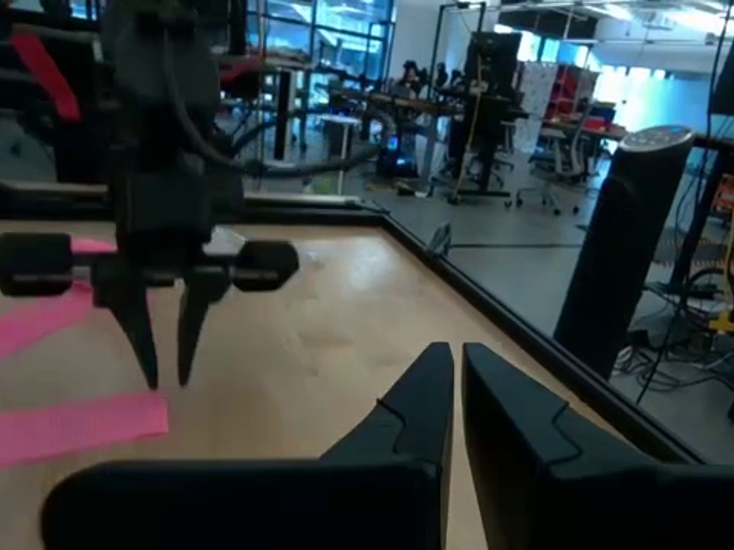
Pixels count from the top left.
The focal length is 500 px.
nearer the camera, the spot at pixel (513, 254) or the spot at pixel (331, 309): The spot at pixel (331, 309)
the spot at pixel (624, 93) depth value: 15 ft
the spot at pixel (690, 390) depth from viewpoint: 6 ft
